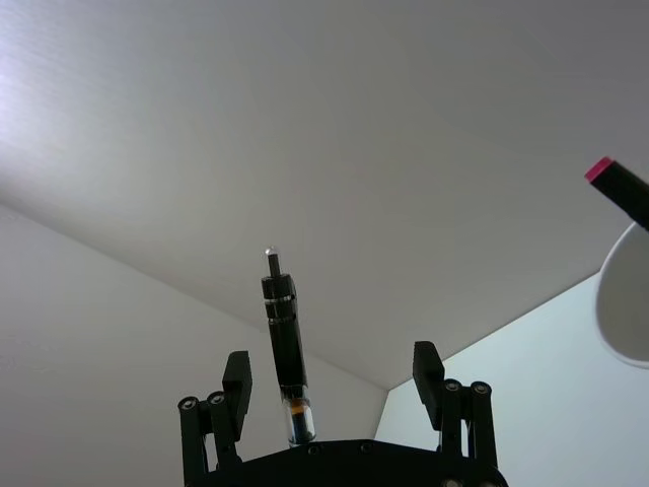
Q1. Can you tell how far the spot at (216,189) is from the camera? Answer in a sentence.
A1. The spot at (216,189) has a depth from the camera of 21.1 inches.

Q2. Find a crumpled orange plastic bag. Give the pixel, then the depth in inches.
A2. I don't see a crumpled orange plastic bag.

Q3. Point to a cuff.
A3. This image doesn't seem to have a cuff in it.

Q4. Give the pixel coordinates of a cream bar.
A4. The camera can't see the cream bar from here.

Q5. What's the range from the camera to the pen at (285,344)? Answer in a sentence.
A5. The range from the camera to the pen at (285,344) is 6.3 inches.

